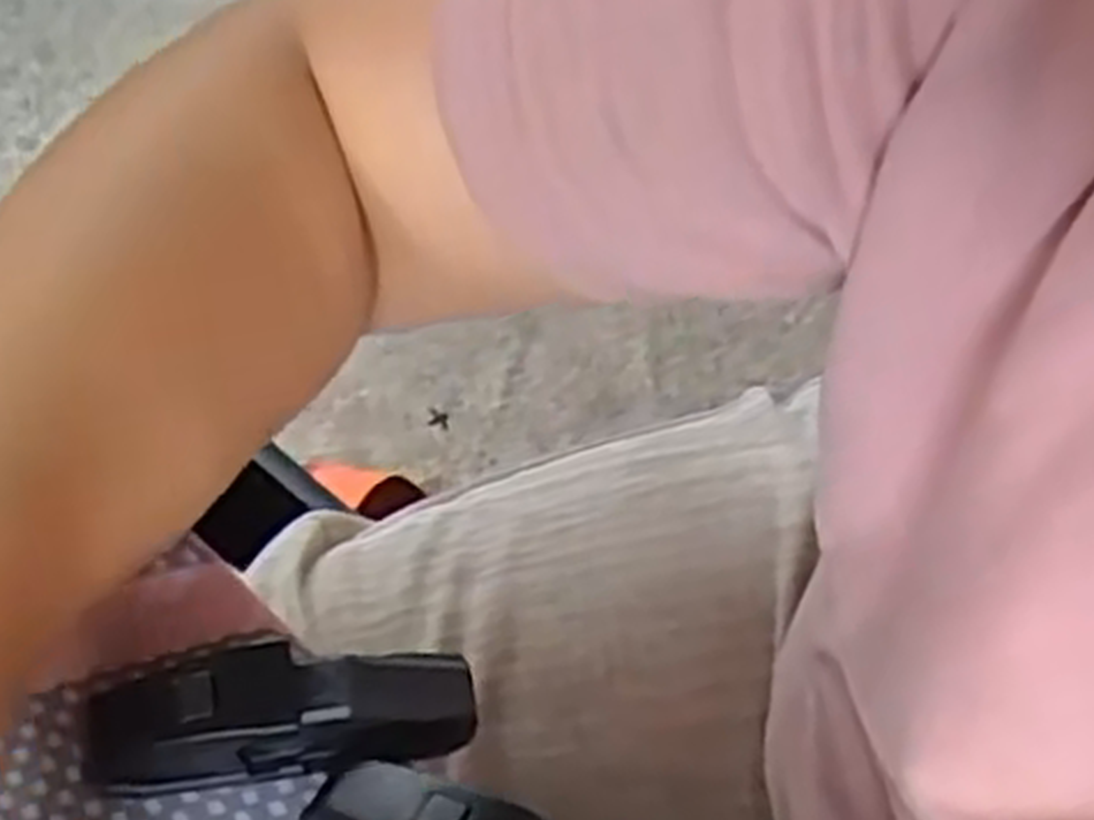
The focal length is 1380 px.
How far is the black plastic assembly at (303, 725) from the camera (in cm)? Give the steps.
Edges: (80, 735), (474, 688)
True size ~ 7.5 cm
Size in the image = sqrt((474 - 80)**2 + (735 - 688)**2) = 397 px
Distance = focal length * true size / size in the image = 1380 * 7.5 / 397 = 26.1 cm
